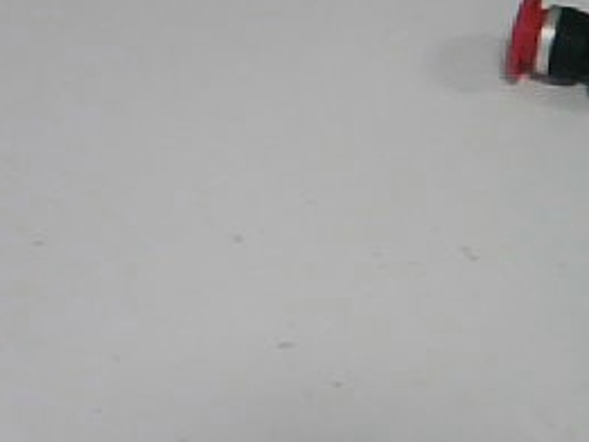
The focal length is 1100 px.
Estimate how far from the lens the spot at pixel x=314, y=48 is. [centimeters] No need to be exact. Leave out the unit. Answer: 48
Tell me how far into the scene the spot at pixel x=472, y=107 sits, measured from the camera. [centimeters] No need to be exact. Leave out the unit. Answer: 44
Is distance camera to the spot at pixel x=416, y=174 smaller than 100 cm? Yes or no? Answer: yes
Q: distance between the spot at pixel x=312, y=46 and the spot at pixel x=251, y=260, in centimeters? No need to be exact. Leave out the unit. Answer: 12
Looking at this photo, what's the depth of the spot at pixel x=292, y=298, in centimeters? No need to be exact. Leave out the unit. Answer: 40
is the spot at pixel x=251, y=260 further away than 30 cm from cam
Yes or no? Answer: yes
